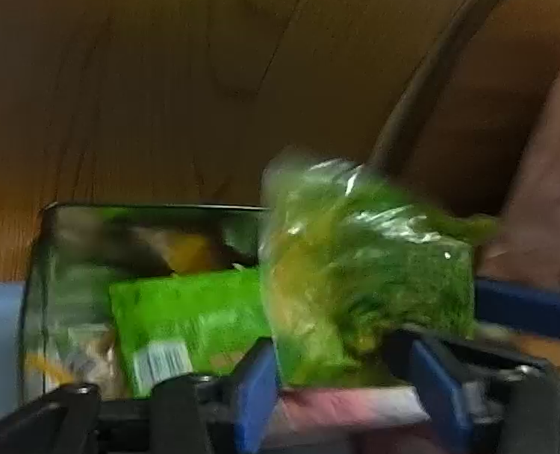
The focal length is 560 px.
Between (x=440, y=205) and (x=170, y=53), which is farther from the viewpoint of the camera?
(x=440, y=205)

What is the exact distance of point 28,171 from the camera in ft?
0.94

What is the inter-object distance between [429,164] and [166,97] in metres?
0.19

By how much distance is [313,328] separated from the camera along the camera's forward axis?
0.17 metres

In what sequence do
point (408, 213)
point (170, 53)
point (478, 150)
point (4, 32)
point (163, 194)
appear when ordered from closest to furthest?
point (408, 213) < point (4, 32) < point (170, 53) < point (163, 194) < point (478, 150)

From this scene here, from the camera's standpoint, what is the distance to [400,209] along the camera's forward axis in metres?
0.19

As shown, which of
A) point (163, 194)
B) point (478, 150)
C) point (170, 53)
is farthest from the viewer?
point (478, 150)

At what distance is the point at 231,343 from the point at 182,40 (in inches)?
5.75

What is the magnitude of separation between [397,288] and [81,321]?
113 mm

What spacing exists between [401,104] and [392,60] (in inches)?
1.72

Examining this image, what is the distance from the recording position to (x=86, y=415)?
0.09 metres

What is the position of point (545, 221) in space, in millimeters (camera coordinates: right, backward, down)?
(168, -326, -4)

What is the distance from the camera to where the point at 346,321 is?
0.549ft

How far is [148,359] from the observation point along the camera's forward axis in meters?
0.20

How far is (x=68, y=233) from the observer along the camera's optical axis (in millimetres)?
220

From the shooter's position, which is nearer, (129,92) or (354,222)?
(354,222)

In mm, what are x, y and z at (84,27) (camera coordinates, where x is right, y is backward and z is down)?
(-94, -238, -92)

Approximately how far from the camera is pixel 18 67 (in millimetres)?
244

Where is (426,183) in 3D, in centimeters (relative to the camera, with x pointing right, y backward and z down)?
(10.2, -37.8, -3.1)

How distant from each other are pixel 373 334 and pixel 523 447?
9.3 centimetres

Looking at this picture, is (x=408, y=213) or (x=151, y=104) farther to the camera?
(x=151, y=104)

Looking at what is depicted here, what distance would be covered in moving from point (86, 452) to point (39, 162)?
0.797ft

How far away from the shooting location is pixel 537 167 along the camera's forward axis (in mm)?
323
